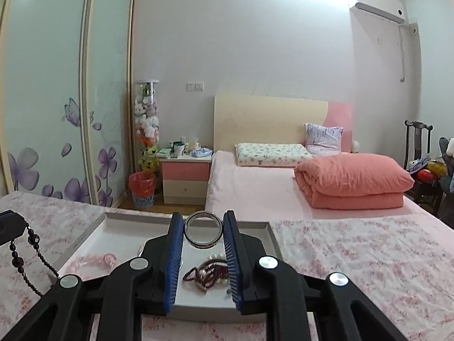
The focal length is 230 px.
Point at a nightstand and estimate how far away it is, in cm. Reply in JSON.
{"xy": [185, 174], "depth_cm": 211.5}
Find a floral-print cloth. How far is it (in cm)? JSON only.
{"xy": [249, 154], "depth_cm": 191.3}
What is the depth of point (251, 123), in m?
2.233
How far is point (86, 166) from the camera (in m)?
1.614
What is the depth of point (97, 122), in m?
1.733
